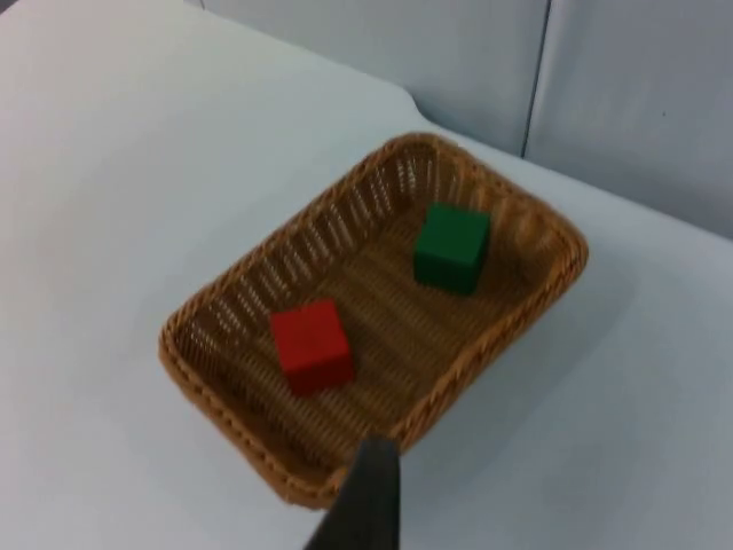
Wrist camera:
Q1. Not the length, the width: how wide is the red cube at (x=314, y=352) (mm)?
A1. approximately 48mm

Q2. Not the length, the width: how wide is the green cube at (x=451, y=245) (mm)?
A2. approximately 53mm

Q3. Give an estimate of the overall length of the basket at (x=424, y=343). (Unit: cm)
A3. approximately 28.7cm

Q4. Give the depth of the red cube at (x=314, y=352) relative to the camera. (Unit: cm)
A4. approximately 49.0cm

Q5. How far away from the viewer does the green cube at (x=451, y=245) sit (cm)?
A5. approximately 52.8cm

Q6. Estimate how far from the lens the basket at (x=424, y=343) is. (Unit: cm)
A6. approximately 54.3cm

